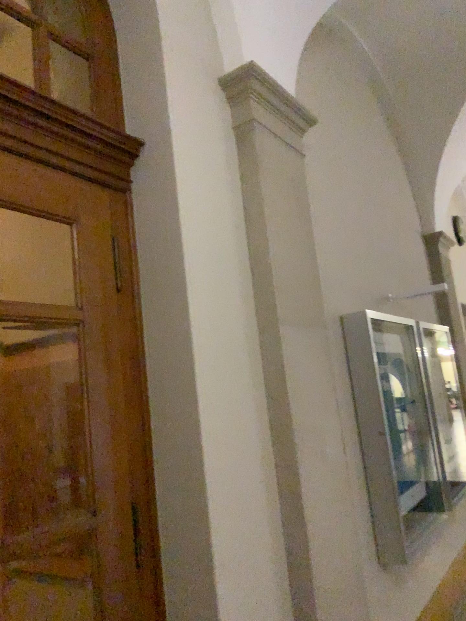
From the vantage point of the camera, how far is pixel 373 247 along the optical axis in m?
4.23

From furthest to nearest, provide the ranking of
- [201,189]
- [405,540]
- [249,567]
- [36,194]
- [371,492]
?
[405,540] → [371,492] → [201,189] → [249,567] → [36,194]

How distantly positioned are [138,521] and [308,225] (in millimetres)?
1724

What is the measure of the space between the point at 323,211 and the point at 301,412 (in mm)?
1527

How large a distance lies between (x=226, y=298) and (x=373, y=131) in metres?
3.49

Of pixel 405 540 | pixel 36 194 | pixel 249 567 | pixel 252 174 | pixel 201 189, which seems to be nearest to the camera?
pixel 36 194

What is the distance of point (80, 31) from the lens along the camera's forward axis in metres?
2.40

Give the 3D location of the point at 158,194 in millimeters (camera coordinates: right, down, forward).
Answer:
(-300, -444, 2084)

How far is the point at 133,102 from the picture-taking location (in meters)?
2.21

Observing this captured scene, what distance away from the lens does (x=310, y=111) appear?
3.59 meters

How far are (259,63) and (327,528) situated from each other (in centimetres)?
228

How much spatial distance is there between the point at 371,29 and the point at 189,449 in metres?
4.05

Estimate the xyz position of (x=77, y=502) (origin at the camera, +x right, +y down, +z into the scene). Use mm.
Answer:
(-837, 1077, 2799)

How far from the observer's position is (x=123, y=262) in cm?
210

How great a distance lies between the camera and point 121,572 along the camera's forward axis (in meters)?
1.78

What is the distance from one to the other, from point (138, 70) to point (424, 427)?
10.5 feet

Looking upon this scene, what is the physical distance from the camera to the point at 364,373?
3.15 m

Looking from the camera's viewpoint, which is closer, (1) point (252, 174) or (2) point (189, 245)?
(2) point (189, 245)

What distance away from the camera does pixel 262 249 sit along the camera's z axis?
2375 millimetres

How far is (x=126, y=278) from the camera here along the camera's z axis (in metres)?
2.09

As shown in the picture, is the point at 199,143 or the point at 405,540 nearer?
the point at 199,143

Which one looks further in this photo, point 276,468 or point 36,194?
point 276,468

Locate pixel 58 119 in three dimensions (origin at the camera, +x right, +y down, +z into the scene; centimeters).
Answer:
(-63, -67, 186)
